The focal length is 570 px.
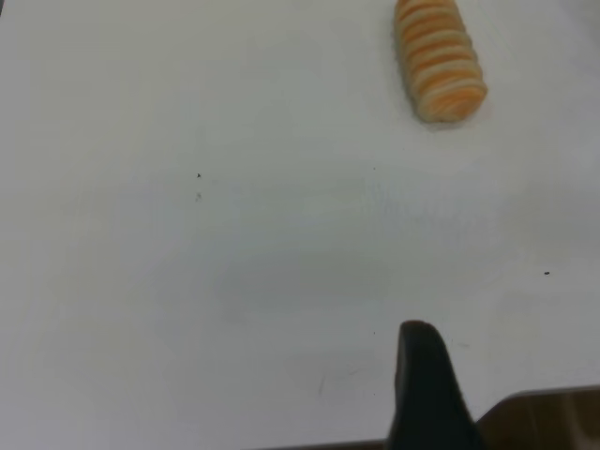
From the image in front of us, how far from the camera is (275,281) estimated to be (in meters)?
0.465

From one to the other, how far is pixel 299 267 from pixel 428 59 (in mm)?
219

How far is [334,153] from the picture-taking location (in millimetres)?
518

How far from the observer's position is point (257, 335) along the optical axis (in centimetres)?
44.6

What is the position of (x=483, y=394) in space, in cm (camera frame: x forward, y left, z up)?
(42.2, -12.9, -11.9)

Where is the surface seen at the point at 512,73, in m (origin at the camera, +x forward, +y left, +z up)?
(0.551, -0.196, 0.151)

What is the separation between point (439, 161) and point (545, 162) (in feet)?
0.299

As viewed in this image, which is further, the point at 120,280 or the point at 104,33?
the point at 104,33

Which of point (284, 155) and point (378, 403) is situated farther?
point (284, 155)

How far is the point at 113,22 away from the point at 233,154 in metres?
0.207

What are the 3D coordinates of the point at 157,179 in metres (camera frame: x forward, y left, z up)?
(0.510, 0.132, 0.047)

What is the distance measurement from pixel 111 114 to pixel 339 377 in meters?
0.322

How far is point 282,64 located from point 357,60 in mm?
73

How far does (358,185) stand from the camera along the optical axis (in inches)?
19.78

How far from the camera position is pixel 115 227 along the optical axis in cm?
49.1

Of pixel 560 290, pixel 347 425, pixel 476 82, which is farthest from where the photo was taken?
pixel 476 82

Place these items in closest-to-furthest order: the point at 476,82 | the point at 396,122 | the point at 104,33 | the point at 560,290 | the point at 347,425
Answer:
the point at 347,425, the point at 560,290, the point at 476,82, the point at 396,122, the point at 104,33

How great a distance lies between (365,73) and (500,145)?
145 millimetres

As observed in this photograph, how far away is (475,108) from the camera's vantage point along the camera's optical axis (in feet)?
1.667

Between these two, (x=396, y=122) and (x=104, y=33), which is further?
(x=104, y=33)

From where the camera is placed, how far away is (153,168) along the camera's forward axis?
0.515 m

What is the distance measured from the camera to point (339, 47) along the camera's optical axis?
57.2cm

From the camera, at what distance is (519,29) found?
1.883ft
